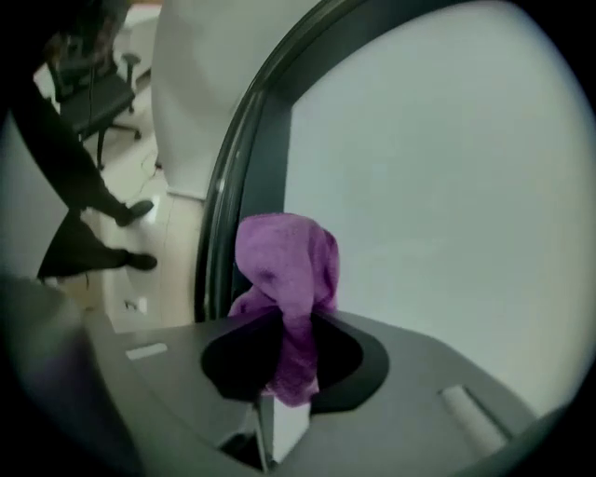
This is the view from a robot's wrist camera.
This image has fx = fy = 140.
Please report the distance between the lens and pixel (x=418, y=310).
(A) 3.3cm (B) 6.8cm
B
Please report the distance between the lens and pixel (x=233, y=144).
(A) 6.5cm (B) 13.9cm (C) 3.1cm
B
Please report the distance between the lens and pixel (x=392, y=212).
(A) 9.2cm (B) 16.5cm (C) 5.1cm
A
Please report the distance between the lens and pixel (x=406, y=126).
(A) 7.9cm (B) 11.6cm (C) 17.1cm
A
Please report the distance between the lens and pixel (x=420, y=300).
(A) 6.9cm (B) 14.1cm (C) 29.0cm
A
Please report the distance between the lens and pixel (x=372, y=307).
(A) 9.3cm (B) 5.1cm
A
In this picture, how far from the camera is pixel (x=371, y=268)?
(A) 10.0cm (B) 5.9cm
A
